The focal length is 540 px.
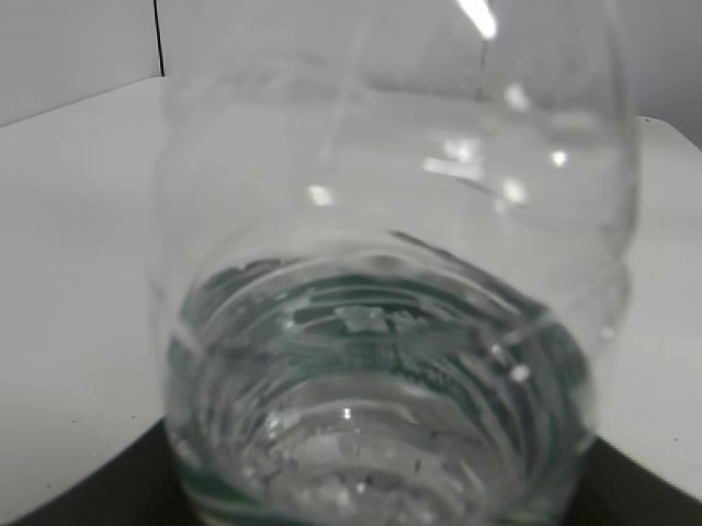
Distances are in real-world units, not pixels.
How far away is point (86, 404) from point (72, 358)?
2.8cm

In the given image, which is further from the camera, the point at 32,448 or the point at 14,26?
the point at 14,26

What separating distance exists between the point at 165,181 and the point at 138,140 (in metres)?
0.094

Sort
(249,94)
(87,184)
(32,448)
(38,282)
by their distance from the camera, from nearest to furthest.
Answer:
(32,448) → (38,282) → (87,184) → (249,94)

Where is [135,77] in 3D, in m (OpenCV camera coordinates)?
(-0.225, -0.175, 0.568)

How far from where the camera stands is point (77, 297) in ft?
0.825

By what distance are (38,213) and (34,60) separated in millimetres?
203

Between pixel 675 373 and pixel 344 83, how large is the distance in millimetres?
370

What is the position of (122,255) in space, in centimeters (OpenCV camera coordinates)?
(-12.0, 0.6, 28.4)

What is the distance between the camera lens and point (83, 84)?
0.505m

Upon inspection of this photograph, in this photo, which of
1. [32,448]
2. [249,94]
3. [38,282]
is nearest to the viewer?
[32,448]

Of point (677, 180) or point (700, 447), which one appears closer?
point (700, 447)

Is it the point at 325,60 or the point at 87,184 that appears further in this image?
the point at 325,60

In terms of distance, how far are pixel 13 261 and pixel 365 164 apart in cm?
23.1

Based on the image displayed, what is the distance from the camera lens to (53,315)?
9.45 inches

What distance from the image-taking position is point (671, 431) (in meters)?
0.194

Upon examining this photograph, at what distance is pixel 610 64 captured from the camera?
0.529 meters

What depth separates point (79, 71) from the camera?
19.57 inches

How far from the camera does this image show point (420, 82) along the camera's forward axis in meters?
0.510

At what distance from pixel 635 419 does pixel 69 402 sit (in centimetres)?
20.6

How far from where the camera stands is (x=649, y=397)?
208mm

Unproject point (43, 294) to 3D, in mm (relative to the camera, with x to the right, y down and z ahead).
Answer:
(-143, 23, 253)

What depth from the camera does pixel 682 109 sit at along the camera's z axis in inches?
21.47
